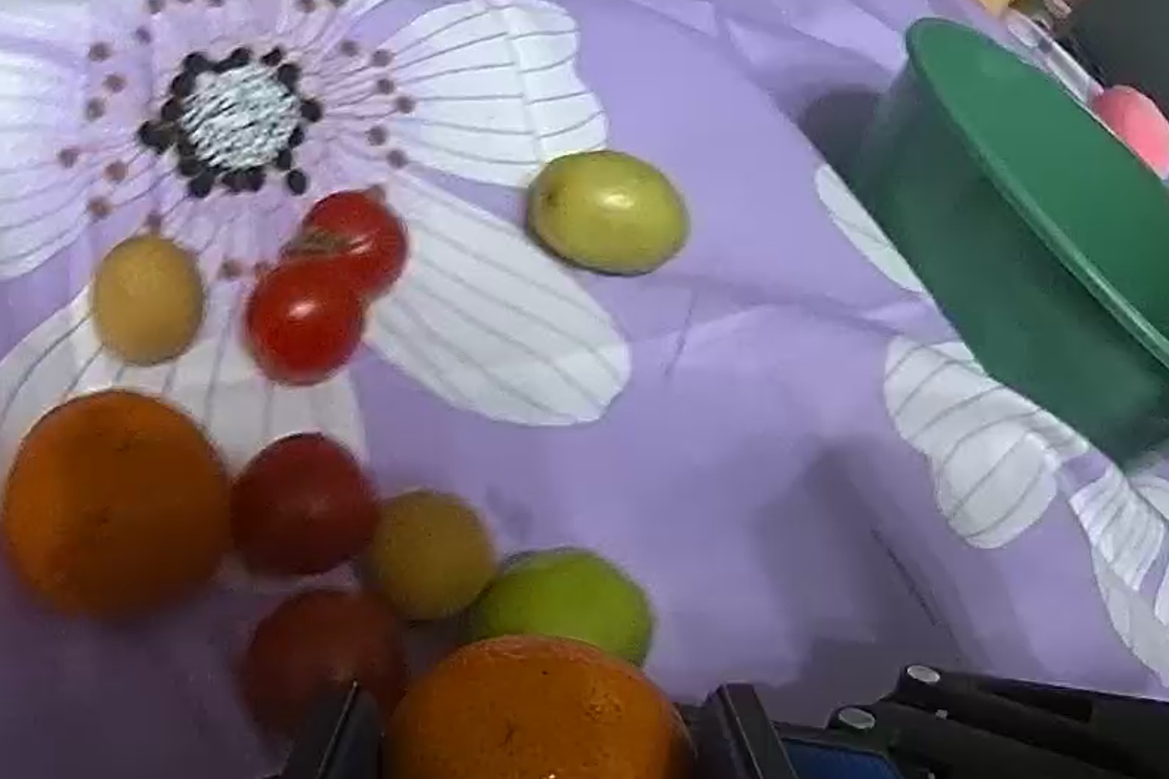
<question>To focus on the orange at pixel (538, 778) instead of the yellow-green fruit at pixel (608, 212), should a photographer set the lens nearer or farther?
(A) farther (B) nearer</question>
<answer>(B) nearer</answer>
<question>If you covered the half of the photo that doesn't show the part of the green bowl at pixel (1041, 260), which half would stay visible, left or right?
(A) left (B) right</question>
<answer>(B) right</answer>
